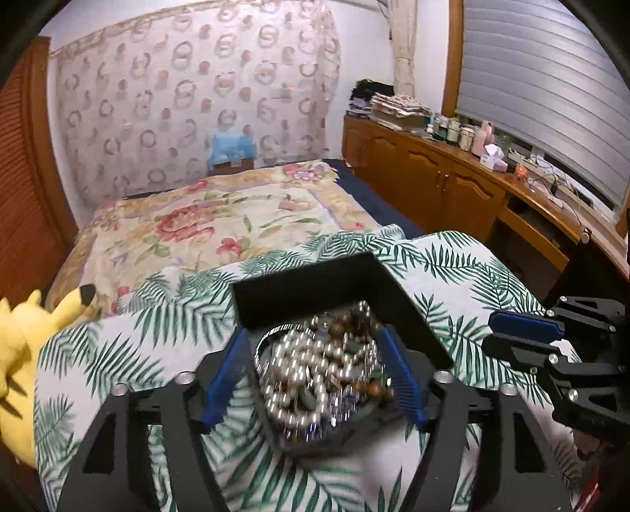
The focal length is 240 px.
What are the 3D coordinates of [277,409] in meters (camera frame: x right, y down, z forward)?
(-0.026, 0.095, 0.142)

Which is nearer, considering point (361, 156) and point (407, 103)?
point (407, 103)

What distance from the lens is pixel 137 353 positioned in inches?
7.13

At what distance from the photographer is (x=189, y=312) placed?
0.224 meters

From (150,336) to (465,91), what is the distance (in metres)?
2.051

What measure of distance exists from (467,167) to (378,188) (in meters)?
0.817

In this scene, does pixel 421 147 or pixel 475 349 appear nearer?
pixel 475 349

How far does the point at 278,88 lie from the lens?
147.7 centimetres

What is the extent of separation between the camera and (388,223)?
91.0 centimetres

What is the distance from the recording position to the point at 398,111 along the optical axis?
1276 millimetres

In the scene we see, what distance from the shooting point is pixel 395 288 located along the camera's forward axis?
0.190m

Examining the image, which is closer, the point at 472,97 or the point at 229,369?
the point at 229,369

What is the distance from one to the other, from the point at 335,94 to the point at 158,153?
151.2cm

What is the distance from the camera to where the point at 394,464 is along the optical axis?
0.130 meters

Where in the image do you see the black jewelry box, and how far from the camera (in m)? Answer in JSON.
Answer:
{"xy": [311, 284], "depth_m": 0.208}

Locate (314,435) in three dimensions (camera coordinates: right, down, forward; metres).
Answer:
(0.000, 0.107, 0.129)

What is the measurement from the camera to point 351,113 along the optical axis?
1.789m

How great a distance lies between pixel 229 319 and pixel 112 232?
3.308 feet
